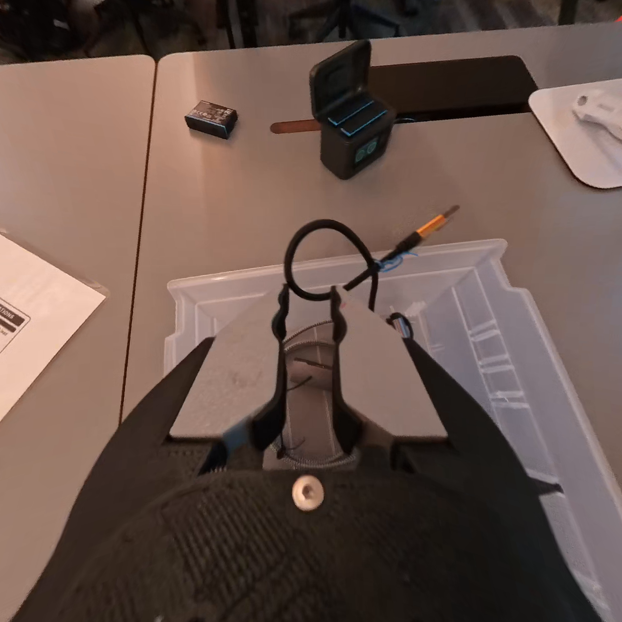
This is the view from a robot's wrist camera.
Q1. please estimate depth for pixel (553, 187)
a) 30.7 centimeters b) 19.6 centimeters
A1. a

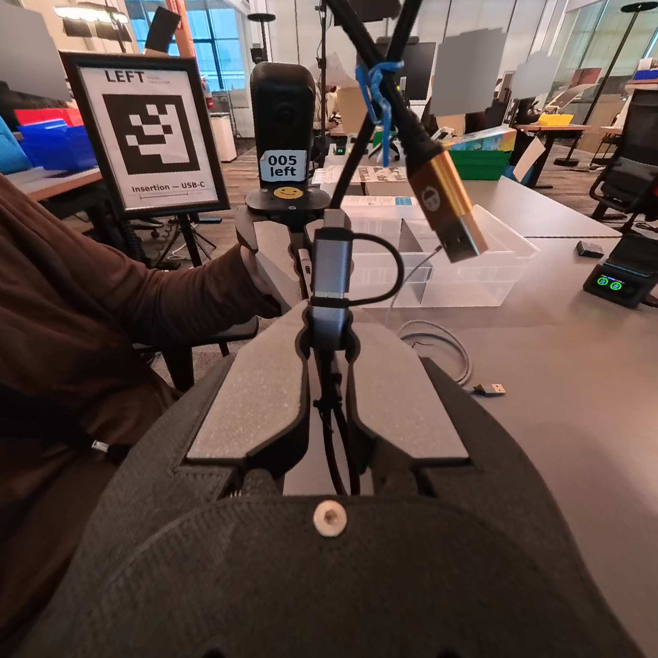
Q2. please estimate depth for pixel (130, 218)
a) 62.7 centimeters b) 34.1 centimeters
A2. a

